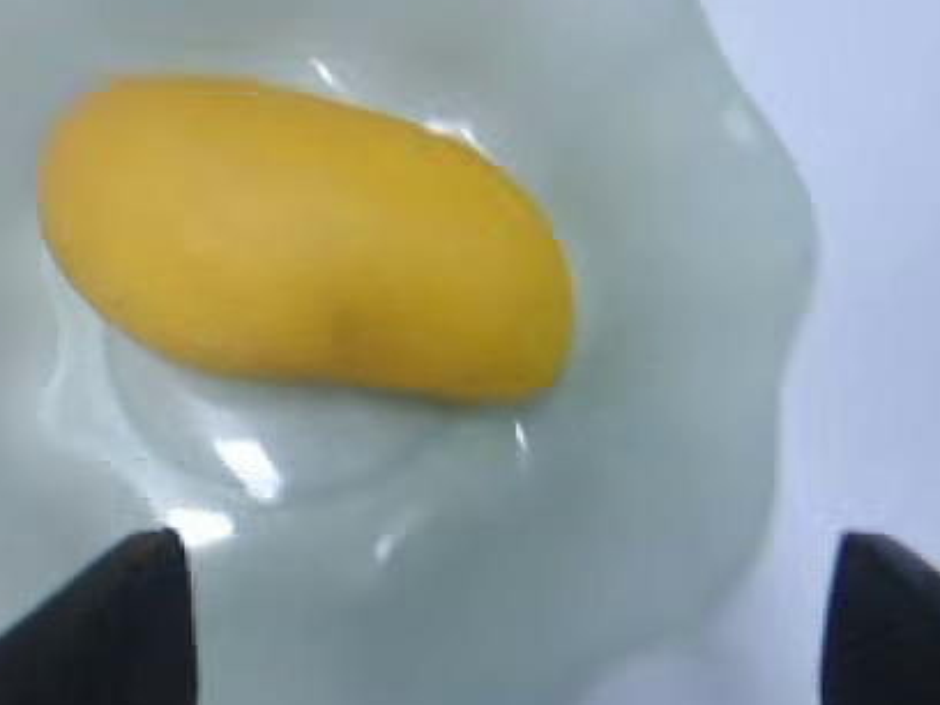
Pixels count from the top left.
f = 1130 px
Are your fingers closer to the plate at x=713, y=259 or the mango at x=305, y=268? mango
